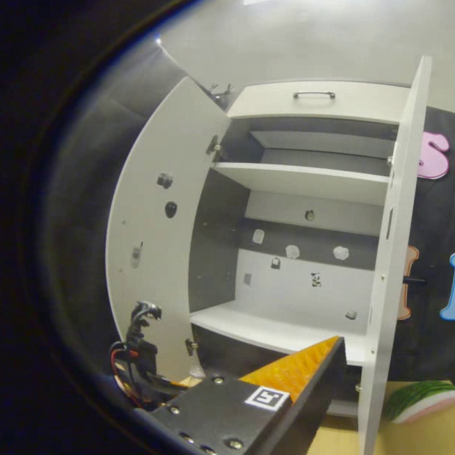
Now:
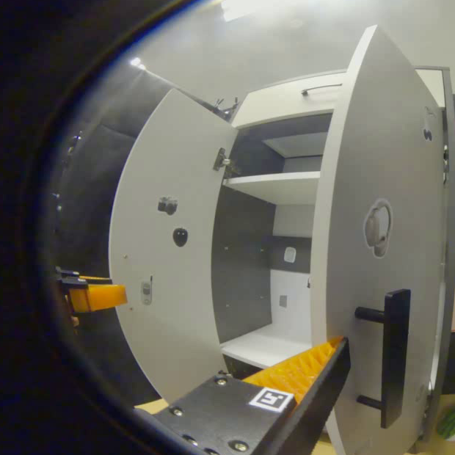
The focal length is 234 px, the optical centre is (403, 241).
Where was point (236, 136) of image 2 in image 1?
[229, 126]
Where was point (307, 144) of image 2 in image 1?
[286, 140]
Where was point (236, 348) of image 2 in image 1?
[204, 318]
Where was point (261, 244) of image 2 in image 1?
[234, 224]
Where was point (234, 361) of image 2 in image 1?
[200, 329]
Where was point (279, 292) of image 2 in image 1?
[245, 270]
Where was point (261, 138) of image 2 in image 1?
[250, 129]
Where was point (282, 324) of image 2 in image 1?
[245, 300]
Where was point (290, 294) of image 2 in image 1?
[255, 273]
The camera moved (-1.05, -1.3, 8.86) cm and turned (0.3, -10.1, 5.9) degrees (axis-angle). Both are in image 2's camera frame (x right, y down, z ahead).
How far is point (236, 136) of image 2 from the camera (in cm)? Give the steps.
Same point in image 1: (229, 126)
Lens distortion: too large to triangulate
Depth ≈ 38.8 cm
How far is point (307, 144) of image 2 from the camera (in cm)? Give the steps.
Same point in image 1: (286, 140)
Lens distortion: too large to triangulate
Depth ≈ 53.2 cm
